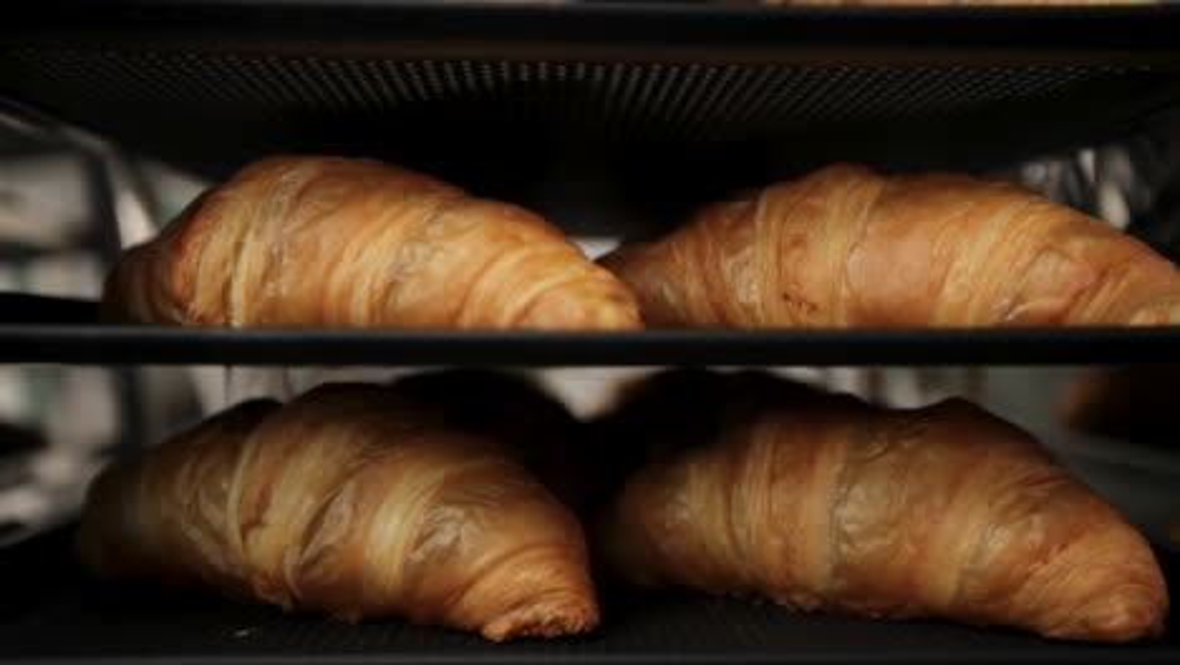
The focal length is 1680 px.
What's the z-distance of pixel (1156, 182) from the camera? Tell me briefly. Maybe 497mm.
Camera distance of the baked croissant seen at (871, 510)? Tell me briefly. About 419mm.
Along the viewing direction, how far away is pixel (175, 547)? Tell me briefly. Somewhere near 437mm.
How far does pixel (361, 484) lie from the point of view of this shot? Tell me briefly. Depth: 419mm.
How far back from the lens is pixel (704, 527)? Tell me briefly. Close to 435mm.
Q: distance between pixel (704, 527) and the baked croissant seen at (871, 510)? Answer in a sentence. I'd say 44mm.
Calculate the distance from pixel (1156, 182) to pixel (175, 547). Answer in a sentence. That's roughly 299mm.
